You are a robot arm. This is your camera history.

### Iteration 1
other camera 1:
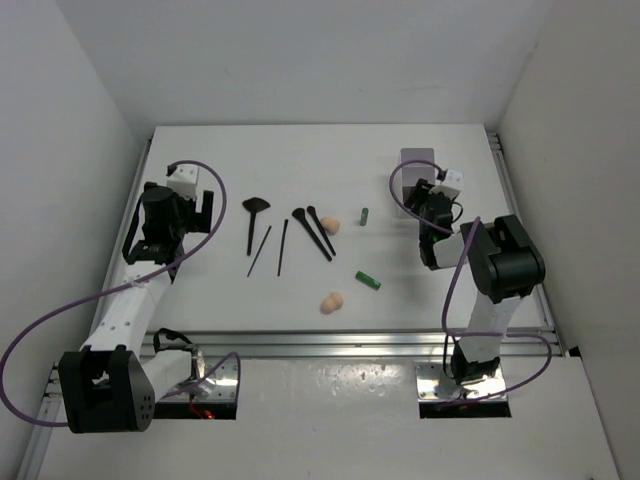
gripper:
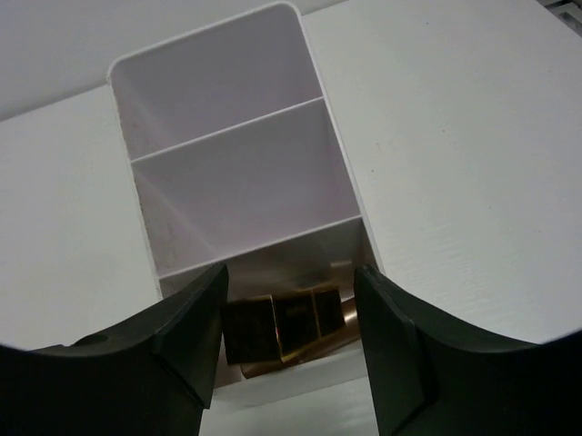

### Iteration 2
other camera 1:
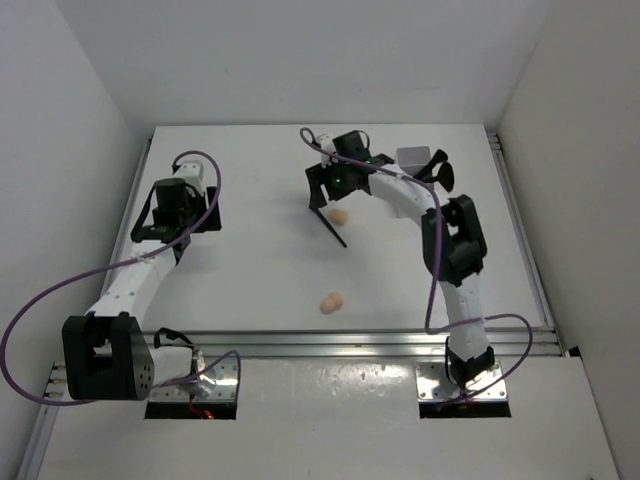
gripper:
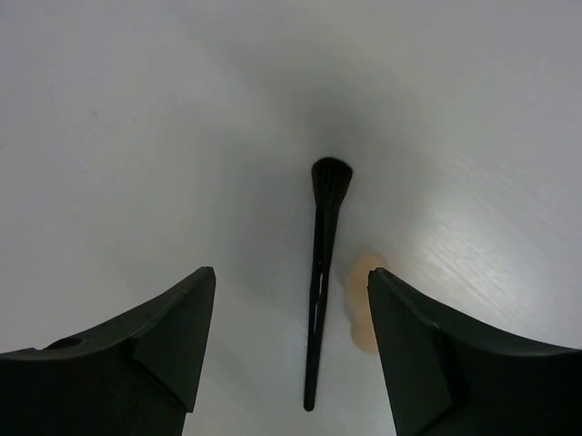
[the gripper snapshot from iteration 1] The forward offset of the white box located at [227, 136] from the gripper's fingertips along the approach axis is 2.1 inches.
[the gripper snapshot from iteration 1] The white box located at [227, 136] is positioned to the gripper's left.
